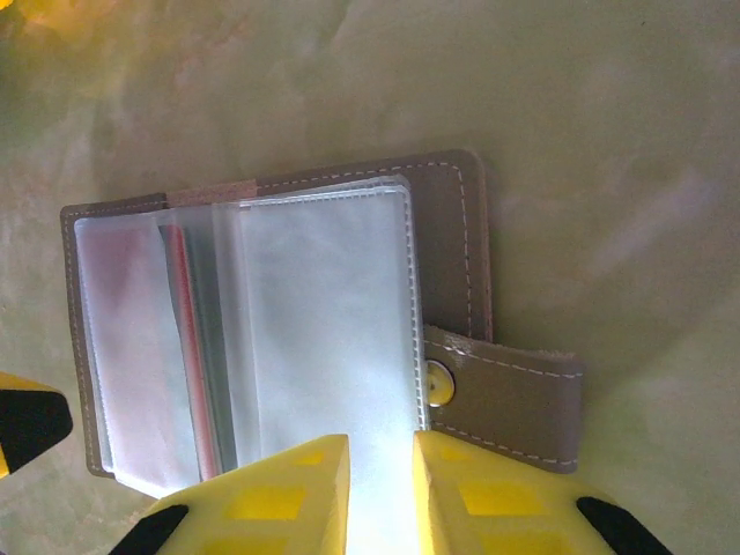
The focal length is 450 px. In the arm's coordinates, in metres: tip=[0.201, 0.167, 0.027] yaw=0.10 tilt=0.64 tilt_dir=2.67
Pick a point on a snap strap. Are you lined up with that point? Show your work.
Snap strap: at (497, 399)
Going straight down, the gripper lands at: (397, 442)
Offset right in the picture ~ 0.021 m
Offset up in the picture ~ 0.013 m
Picture right, in the arm's axes = (cos(yaw), sin(yaw)) = (cos(0.10), sin(0.10)) = (0.995, 0.100)
Picture up, in the arm's axes = (-sin(yaw), cos(yaw)) = (-0.100, 0.995)
Move = offset right * picture right + offset up * picture up = 0.021 * (0.995, 0.100) + 0.013 * (-0.100, 0.995) = (0.020, 0.015) m
Target = tip + move = (0.201, 0.167) + (0.020, 0.015) = (0.221, 0.182) m
Distance to move = sqrt(0.020**2 + 0.015**2) = 0.025 m
Lined up (within 0.02 m)? 0.025 >= 0.02, so no
